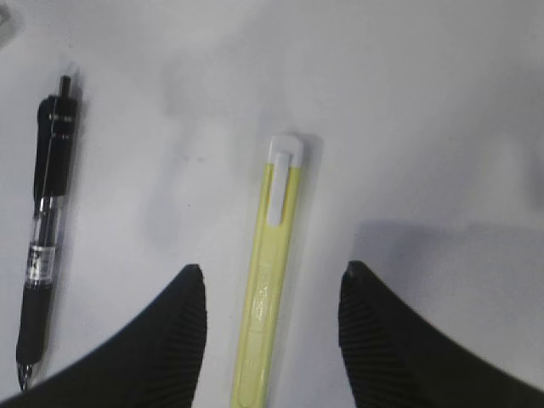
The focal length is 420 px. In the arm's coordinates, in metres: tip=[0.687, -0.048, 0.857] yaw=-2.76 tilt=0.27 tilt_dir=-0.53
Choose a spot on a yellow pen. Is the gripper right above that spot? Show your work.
Yellow pen: pixel (282, 169)
Going straight down, the gripper lands at: (288, 221)
Offset right in the image ≈ -0.003 m
Offset up in the image ≈ 0.023 m
Image right, in the arm's axes = (cos(yaw), sin(yaw)) = (cos(-2.76), sin(-2.76)) = (-0.928, -0.372)
Image up, in the arm's axes = (-sin(yaw), cos(yaw)) = (0.372, -0.928)
Move = offset right · image right + offset up · image up = -0.003 · (-0.928, -0.372) + 0.023 · (0.372, -0.928) = (0.011, -0.020) m
New position = tip + move = (0.687, -0.048) + (0.011, -0.020) = (0.698, -0.068) m
Distance to move = √(0.011² + (-0.020)²) = 0.023 m
Lined up (within 0.02 m)? 0.023 ≥ 0.02, so no
